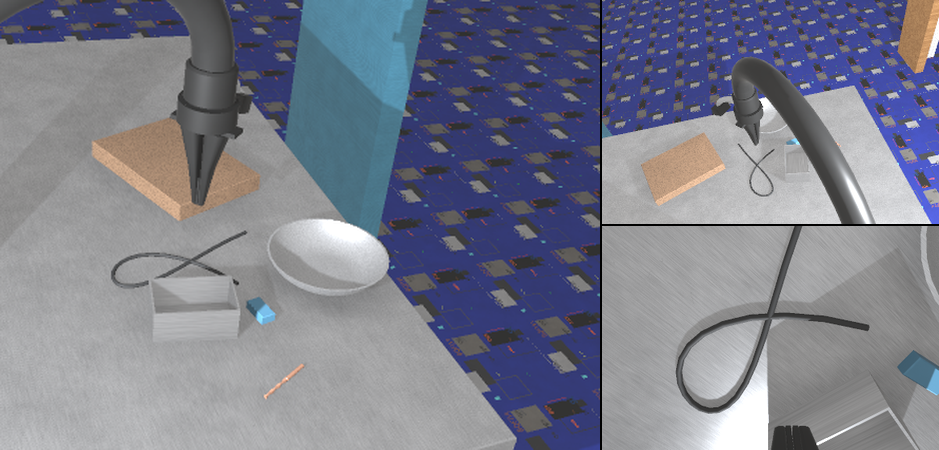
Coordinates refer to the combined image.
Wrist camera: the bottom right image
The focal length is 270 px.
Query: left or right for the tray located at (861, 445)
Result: right
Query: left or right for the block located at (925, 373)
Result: right
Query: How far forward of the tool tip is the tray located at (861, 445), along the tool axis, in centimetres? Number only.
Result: 9.6
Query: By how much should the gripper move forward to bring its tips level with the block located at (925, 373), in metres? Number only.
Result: 0.089
